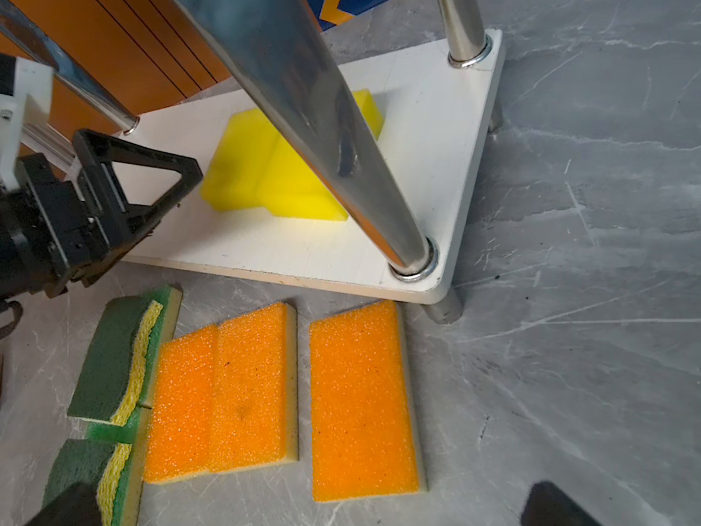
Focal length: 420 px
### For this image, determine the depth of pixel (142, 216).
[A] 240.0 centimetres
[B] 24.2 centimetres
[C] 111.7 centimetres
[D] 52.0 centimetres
B

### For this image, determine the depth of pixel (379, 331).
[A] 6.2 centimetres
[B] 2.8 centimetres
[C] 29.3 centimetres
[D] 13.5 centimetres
C

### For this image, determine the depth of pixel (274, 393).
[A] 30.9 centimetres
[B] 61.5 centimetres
A

